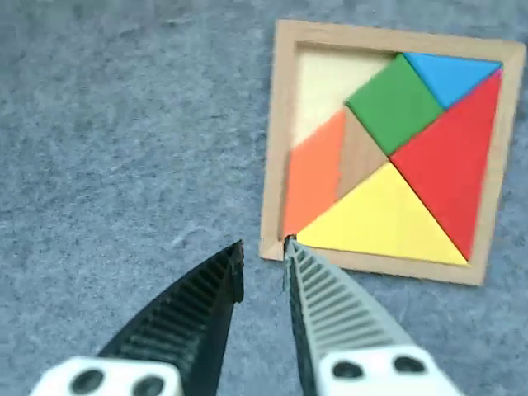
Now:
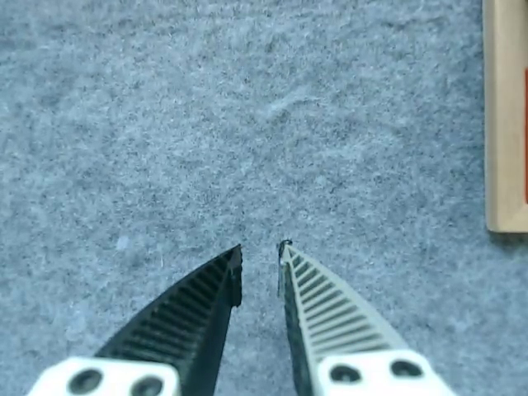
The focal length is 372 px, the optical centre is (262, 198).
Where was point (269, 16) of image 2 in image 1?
[155, 176]
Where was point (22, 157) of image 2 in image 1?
[13, 303]
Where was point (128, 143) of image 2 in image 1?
[82, 280]
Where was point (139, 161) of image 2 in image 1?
[93, 290]
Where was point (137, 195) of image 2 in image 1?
[99, 312]
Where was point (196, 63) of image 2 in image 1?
[113, 217]
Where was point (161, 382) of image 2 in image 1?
on the gripper
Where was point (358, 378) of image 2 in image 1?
on the gripper
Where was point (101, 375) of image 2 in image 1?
on the gripper
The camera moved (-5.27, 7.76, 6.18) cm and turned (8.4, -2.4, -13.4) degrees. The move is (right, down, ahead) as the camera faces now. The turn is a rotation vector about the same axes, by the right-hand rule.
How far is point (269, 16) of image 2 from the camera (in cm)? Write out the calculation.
In image 1: (155, 176)
Lens distortion: small
Without the rotation = (155, 176) rotated by (-8.4, 2.4, 13.4) degrees = (173, 208)
Disparity in y = 208 - 16 = 192 px
Pixels from centre = 208 - 198 = 10 px
Depth = (focal length · move down - pixels from centre · move ahead) / disparity = (372 · 7.76 - 10 · 6.18) / 192 = (2886.72 - 61.8) / 192 = 2824.92 / 192 = 14.7 cm
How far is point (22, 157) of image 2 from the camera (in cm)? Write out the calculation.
In image 1: (13, 303)
Lens distortion: small
Without the rotation = (13, 303) rotated by (-8.4, 2.4, 13.4) degrees = (1, 299)
Disparity in y = 299 - 157 = 142 px
Pixels from centre = 299 - 198 = 101 px
Depth = (focal length · move down - pixels from centre · move ahead) / disparity = (372 · 7.76 - 101 · 6.18) / 142 = (2886.72 - 624.18) / 142 = 2262.54 / 142 = 15.9 cm
